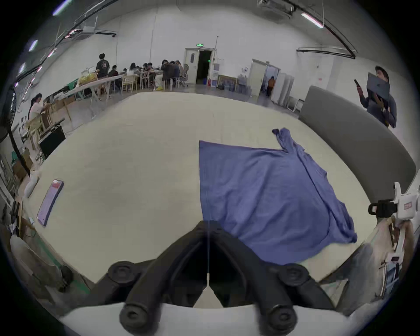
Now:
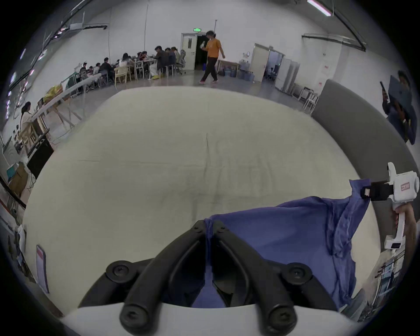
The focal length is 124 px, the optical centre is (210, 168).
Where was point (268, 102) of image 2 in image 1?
[260, 107]
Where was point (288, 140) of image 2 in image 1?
[273, 128]
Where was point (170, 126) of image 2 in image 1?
[189, 114]
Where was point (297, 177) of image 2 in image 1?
[278, 145]
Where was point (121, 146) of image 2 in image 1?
[154, 121]
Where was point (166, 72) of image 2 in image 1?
[170, 84]
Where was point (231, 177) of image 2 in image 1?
[232, 138]
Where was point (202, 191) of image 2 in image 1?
[215, 141]
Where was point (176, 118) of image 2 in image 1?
[192, 110]
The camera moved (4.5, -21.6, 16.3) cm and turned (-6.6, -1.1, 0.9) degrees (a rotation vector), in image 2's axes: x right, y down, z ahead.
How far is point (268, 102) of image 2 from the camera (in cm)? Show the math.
Same point in image 1: (260, 107)
Lens distortion: too large to triangulate
Depth ≈ 90.2 cm
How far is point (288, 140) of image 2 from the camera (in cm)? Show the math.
Same point in image 1: (273, 128)
Lens distortion: too large to triangulate
Depth ≈ 51.7 cm
